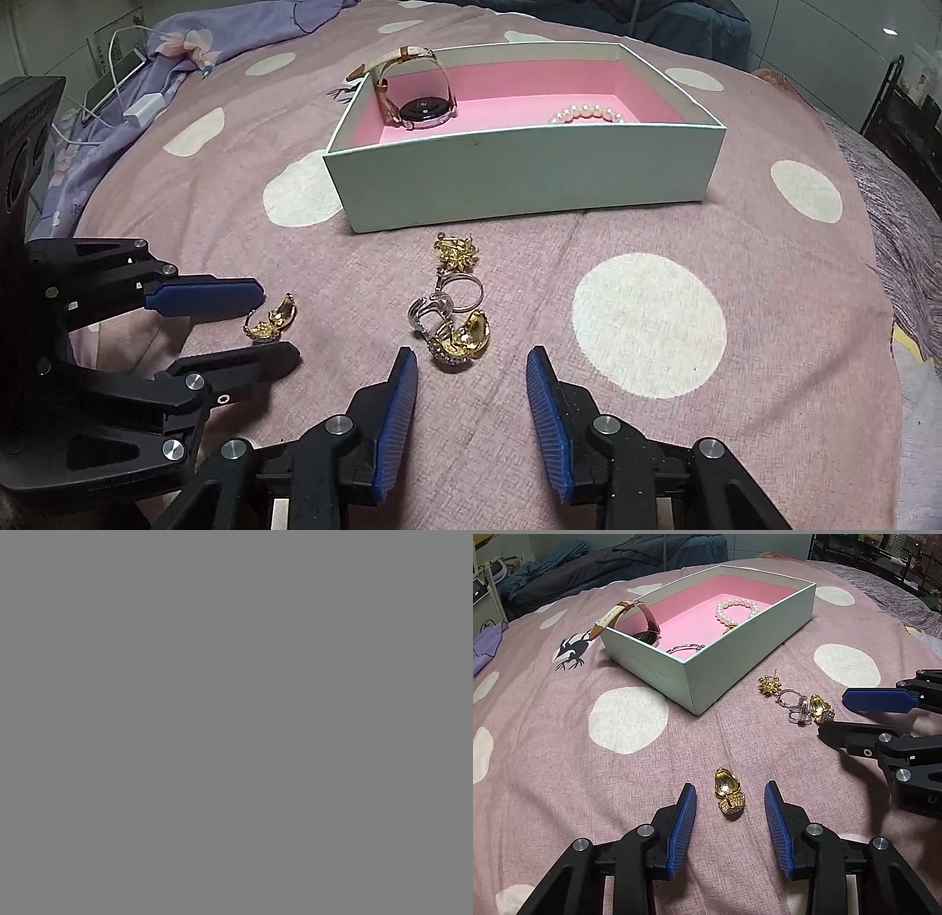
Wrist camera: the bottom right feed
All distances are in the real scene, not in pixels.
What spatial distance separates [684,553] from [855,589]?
728 millimetres

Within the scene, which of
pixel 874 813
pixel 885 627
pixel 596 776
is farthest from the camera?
pixel 885 627

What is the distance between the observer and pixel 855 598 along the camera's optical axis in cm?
26.6

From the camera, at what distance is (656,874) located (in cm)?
6.5

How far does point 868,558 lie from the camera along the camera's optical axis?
0.488 metres

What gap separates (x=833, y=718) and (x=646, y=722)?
137 mm

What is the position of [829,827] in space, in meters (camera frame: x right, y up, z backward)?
(0.067, -0.057, -0.102)

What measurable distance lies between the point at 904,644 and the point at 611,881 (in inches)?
14.41

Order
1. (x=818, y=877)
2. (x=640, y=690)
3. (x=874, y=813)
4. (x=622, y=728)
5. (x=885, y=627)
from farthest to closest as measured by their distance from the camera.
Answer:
(x=885, y=627) > (x=640, y=690) > (x=622, y=728) > (x=874, y=813) > (x=818, y=877)

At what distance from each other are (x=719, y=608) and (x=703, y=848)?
263 mm

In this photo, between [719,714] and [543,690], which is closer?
[719,714]

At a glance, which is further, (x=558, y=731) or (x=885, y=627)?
(x=885, y=627)

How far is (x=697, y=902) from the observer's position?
0.087m

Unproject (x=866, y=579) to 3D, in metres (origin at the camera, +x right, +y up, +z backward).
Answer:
(0.373, 0.363, -0.363)

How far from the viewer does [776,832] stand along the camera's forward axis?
3.44 inches

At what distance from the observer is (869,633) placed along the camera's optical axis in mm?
207

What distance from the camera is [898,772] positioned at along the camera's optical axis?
0.215 feet

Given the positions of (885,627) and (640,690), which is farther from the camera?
(885,627)

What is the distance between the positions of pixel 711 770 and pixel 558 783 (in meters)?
0.110

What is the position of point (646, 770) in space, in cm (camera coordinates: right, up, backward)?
(-3.9, -2.9, -13.8)

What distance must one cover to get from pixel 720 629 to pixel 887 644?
20.2cm

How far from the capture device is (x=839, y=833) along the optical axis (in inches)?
3.88

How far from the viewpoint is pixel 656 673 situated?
0.533 feet
